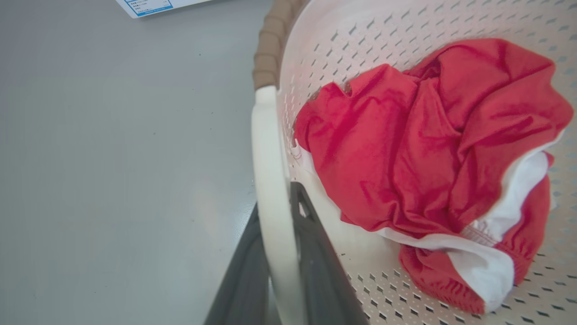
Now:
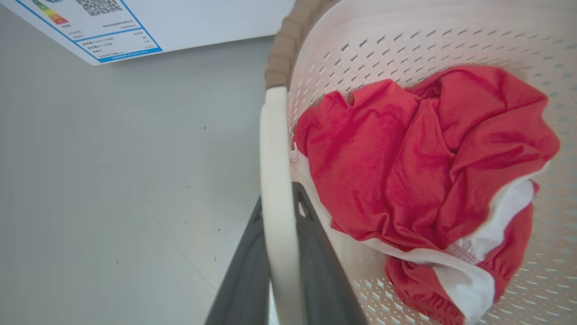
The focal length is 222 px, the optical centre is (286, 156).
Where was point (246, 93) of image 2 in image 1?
[228, 36]
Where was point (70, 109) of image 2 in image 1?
[123, 51]
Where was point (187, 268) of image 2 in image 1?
[200, 137]
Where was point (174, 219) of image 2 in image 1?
[190, 109]
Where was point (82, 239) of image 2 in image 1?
[136, 124]
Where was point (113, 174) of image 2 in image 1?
[153, 86]
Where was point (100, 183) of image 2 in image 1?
[145, 91]
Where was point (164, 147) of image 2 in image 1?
[183, 69]
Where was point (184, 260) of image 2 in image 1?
[197, 132]
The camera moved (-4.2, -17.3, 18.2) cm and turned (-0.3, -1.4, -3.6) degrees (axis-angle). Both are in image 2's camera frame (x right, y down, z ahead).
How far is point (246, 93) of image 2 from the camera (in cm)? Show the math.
In image 1: (228, 36)
Lens distortion: small
With the camera's turn undone = (228, 36) rotated by (0.3, 1.4, 3.6) degrees = (241, 32)
Disparity in y = 32 - 93 = -61 px
Pixels from centre = 32 - 156 = -124 px
Depth = (focal length * move down - pixels from centre * move ahead) / disparity = (222 * (-17.3) - (-124) * 18.2) / (-61) = (-3840.6 - (-2256.8)) / (-61) = -1583.8 / (-61) = 26.0 cm
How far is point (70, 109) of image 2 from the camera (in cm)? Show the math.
In image 1: (123, 51)
Lens distortion: too large to triangulate
Depth ~ 25.0 cm
